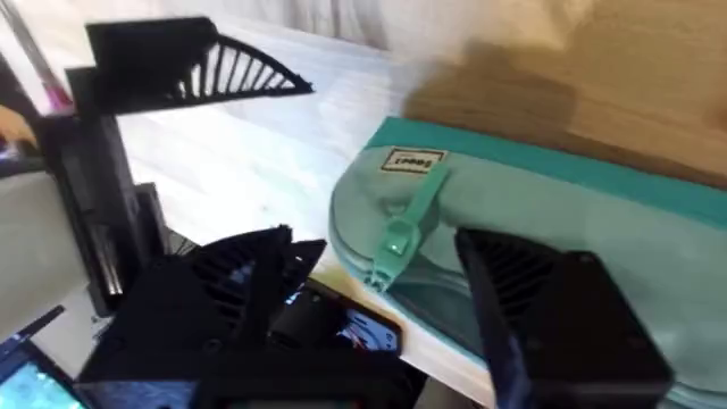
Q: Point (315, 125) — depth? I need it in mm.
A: 314
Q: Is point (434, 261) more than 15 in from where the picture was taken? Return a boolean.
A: false
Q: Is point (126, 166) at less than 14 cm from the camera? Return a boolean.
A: false
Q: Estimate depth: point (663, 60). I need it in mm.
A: 171
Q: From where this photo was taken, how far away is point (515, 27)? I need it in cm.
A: 19.4
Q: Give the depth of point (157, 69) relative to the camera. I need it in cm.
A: 18.8
